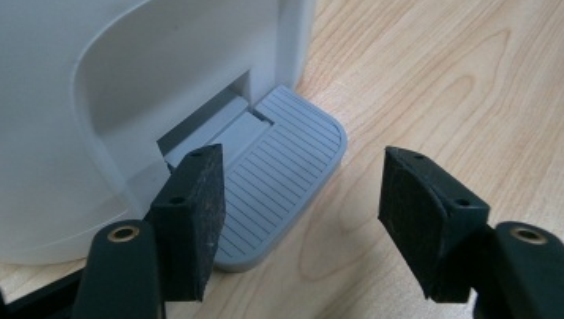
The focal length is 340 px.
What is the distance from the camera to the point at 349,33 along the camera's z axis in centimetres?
18.3

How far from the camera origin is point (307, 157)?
12.3cm

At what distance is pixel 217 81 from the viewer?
0.104 metres

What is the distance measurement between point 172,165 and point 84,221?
0.092 feet

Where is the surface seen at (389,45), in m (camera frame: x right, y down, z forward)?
(0.055, -0.059, 0.177)

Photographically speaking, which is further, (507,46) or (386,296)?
(507,46)

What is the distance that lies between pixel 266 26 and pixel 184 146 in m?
0.048

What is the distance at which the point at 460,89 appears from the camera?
15.9 centimetres

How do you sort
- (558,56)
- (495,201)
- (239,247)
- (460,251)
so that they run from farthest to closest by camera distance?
(558,56)
(495,201)
(239,247)
(460,251)

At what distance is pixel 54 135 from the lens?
6.4 cm

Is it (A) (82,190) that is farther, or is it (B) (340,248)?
(B) (340,248)

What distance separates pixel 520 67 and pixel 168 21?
0.171 meters

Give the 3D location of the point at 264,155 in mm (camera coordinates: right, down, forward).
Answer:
(-6, -1, 122)

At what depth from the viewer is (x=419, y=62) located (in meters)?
0.170

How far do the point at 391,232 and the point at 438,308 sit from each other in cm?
3.4

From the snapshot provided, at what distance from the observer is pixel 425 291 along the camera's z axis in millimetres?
76

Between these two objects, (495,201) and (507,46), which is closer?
(495,201)

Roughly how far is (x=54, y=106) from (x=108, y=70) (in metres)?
0.012

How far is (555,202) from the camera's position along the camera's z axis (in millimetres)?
126

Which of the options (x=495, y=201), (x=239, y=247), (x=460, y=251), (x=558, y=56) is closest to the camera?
(x=460, y=251)

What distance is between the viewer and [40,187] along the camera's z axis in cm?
7.3

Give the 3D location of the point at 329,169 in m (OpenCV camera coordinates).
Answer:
(0.017, 0.004, 0.121)

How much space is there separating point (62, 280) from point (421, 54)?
0.174 meters
